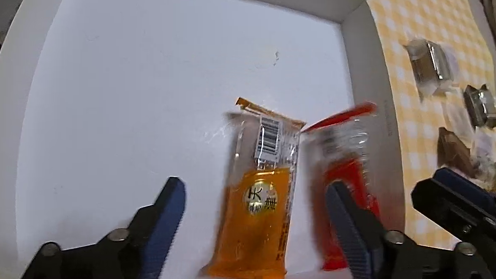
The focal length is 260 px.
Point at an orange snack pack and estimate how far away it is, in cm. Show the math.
Position in the image: (260, 184)
Edge pixels: (227, 187), (292, 198)
Apparent size = sqrt((292 - 227)^2 + (198 - 187)^2) = 66 px
Real size ≈ 4.5 cm
Depth = focal length * real size / apparent size = 260 * 4.5 / 66 = 17.7 cm
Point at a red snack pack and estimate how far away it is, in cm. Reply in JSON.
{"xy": [340, 136], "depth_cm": 20.5}
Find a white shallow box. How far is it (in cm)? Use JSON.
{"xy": [131, 48], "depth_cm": 19.7}
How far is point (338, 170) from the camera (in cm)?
20.1
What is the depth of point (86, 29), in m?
0.19
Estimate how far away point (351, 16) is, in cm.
26.7
